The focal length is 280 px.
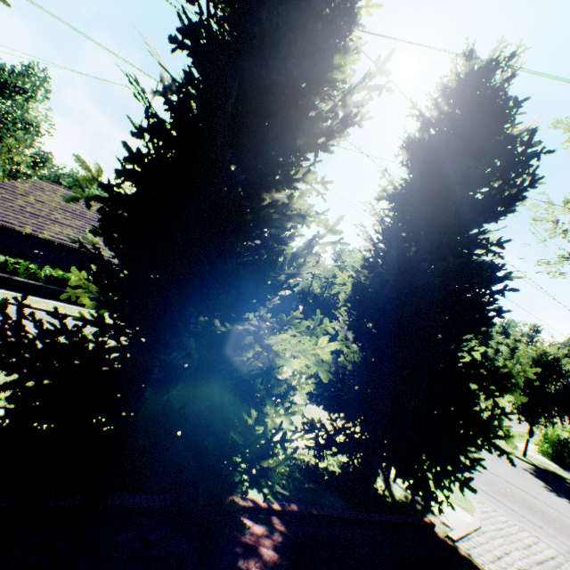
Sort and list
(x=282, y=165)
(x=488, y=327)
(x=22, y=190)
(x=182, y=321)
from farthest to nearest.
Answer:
(x=22, y=190)
(x=488, y=327)
(x=182, y=321)
(x=282, y=165)

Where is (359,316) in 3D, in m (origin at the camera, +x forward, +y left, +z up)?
(7.30, -1.90, -0.81)

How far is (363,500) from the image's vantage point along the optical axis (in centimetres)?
648

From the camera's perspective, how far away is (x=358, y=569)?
4.11m

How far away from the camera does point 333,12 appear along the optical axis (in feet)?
14.9

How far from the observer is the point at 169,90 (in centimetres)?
476

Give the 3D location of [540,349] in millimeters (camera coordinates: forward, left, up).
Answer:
(16406, -14689, -3717)

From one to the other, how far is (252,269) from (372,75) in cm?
373

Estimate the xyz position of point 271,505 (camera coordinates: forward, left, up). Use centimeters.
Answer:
(443, 21, -343)

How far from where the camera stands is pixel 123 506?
3.23 metres

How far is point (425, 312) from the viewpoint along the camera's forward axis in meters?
6.39

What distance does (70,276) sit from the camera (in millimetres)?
18422

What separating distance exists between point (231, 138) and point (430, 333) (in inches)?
223

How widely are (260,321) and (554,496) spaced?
14.9 meters

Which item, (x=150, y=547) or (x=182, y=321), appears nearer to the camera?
(x=150, y=547)

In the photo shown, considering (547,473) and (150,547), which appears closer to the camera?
(150,547)

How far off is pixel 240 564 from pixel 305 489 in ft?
9.70

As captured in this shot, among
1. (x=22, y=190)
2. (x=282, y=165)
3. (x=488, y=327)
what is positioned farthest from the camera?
(x=22, y=190)

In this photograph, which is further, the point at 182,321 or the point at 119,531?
the point at 182,321

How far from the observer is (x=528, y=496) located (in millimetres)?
10359

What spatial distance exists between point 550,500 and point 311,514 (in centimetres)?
1189

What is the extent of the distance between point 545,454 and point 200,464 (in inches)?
883

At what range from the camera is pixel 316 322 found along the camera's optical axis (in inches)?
206
